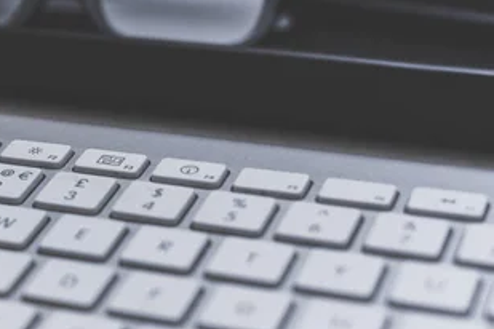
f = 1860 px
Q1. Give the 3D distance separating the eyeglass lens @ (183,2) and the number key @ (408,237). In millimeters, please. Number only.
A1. 144

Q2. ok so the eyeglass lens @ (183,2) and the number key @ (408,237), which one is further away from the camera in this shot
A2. eyeglass lens

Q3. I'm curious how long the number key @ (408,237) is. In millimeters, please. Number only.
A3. 16

